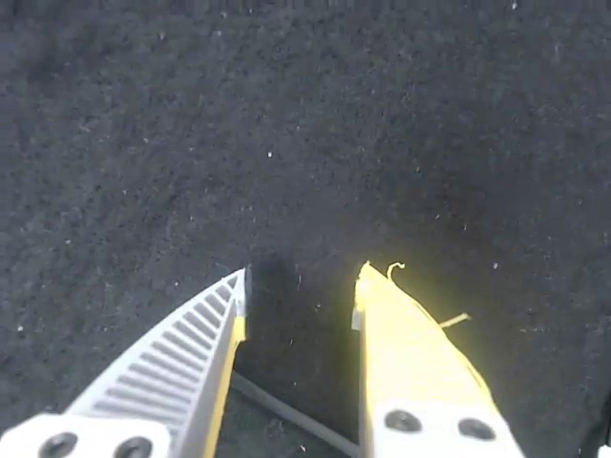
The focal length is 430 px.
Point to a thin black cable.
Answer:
[287,418]

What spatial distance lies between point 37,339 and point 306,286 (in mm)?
80

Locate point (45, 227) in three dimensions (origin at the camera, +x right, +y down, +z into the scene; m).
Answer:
(-0.071, 0.001, 0.124)

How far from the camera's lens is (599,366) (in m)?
0.167

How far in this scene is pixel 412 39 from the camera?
0.489 ft

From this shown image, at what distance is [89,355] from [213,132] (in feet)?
0.248

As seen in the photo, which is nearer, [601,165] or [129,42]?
[129,42]

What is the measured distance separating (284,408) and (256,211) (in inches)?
2.52

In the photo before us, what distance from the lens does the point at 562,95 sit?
6.40 inches

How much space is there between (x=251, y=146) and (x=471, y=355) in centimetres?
10.6

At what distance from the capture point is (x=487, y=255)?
0.156 metres

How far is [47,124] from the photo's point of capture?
0.408 feet

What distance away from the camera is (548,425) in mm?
162

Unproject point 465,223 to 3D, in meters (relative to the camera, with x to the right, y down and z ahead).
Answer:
(0.060, 0.000, 0.154)

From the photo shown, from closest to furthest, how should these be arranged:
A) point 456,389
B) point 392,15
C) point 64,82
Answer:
1. point 456,389
2. point 64,82
3. point 392,15

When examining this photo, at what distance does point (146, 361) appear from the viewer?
8.6cm

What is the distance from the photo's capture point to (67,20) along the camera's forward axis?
0.412ft

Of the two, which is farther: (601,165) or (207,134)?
(601,165)
